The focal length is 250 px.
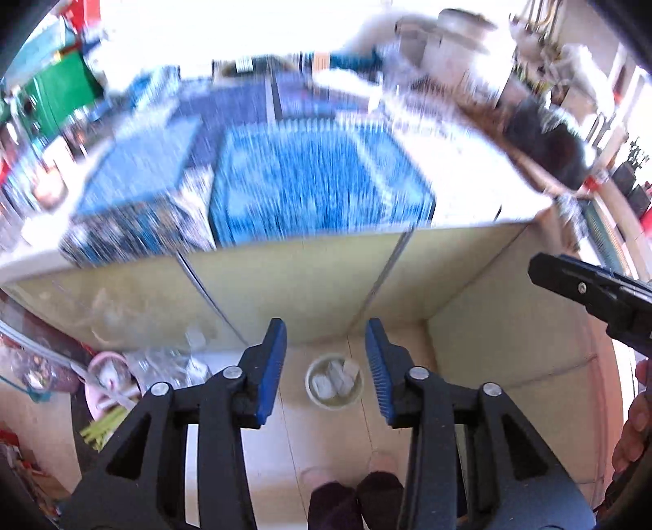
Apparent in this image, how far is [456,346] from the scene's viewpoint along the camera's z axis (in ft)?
2.430

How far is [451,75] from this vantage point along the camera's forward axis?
0.423 meters

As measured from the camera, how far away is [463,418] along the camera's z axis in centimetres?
6.1

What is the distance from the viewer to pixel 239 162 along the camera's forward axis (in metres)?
0.265

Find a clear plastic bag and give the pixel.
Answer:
(163,367)

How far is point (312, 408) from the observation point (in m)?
0.775

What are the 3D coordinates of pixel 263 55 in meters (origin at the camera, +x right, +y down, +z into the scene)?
(-0.165, -0.536, 0.468)

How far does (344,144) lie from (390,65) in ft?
1.379

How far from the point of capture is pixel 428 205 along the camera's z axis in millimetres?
277

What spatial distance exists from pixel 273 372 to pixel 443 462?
6.7cm

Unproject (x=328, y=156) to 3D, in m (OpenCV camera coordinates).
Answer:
(0.002, -0.129, 0.285)

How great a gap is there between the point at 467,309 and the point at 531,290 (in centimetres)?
26.6

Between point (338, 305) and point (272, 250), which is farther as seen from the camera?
point (338, 305)

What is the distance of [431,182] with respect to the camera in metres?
0.283

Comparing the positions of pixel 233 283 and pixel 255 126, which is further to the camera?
pixel 233 283

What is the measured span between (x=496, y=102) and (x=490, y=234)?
0.400 metres

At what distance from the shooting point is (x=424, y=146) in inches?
13.04

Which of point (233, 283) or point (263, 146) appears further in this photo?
point (233, 283)

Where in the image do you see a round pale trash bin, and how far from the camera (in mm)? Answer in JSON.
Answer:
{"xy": [334, 385], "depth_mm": 734}

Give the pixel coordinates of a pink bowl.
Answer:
(102, 367)
